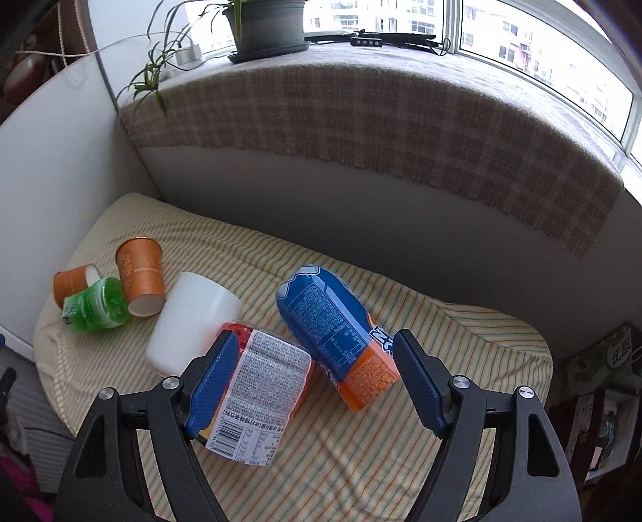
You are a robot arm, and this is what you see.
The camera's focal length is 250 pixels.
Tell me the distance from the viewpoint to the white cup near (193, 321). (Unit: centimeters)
Somewhere near 18.5 cm.
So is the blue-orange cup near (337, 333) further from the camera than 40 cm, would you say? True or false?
False
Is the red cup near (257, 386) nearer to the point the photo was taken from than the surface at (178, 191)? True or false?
True
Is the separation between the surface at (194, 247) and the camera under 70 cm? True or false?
True
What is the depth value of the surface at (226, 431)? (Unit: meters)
Estimated at 0.127 m.
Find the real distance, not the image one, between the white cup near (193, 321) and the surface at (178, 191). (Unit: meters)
My estimate is 0.493 m.
